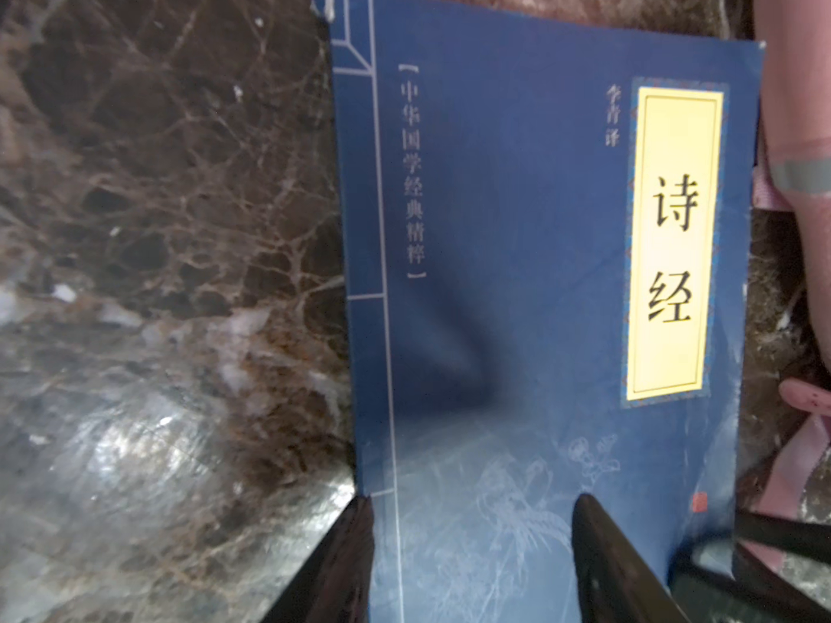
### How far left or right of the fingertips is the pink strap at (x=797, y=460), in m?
I need to move sideways to line up with the pink strap at (x=797, y=460), and the move is 0.165m right.

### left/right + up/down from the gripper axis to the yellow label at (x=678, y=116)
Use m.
The sideways and vertical offset from the gripper's axis to the yellow label at (x=678, y=116) is 0.063m right and 0.078m up.

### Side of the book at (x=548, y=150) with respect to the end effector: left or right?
To center on the book at (x=548, y=150), the arm must translate right.

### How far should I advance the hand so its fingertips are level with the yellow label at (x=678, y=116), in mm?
The gripper's remaining advance to be level with the yellow label at (x=678, y=116) is 63mm.

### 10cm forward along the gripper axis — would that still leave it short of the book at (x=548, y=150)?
Nope

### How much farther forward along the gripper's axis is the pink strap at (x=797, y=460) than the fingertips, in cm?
To be level with the pink strap at (x=797, y=460), the gripper must still advance 7.7cm.

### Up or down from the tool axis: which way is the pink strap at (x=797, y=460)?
To aim directly at the pink strap at (x=797, y=460), the end effector must shift, in its own frame, down.

